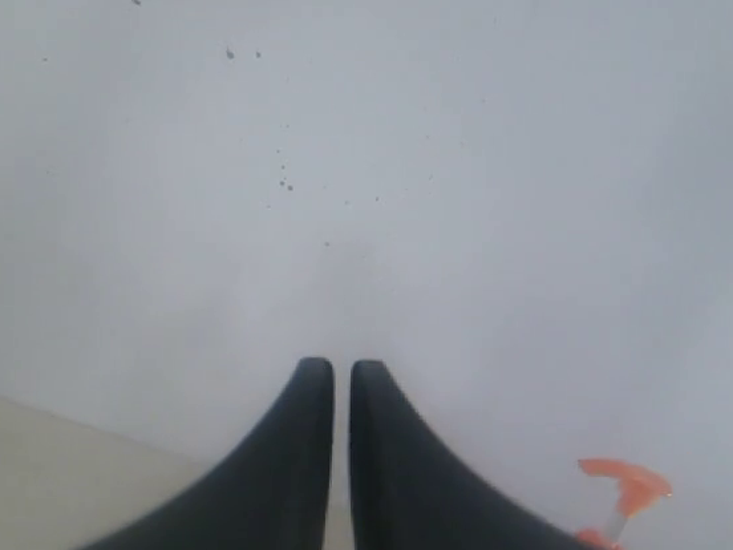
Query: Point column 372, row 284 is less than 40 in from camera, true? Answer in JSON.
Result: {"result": true}
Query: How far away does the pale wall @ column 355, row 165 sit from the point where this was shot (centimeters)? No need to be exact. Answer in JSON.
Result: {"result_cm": 65}
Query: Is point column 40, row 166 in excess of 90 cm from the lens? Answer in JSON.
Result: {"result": false}
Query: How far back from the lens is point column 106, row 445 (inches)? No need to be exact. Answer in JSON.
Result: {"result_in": 27}
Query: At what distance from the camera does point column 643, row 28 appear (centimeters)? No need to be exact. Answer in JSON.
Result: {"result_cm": 63}
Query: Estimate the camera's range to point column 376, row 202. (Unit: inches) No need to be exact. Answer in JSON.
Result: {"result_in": 26}
